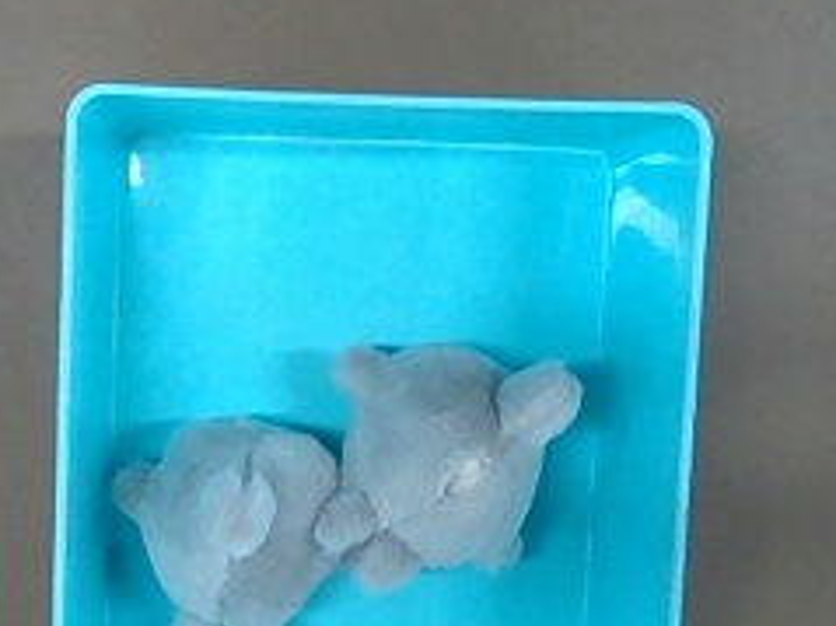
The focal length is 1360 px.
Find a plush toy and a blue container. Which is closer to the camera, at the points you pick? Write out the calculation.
Plush toy: at (452, 431), depth: about 54.5 cm
Blue container: at (260, 232), depth: about 61.4 cm
Compare the depths: 54.5 < 61.4
Answer: plush toy
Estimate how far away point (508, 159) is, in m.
0.611
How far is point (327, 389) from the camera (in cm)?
62.0
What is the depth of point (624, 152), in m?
0.585
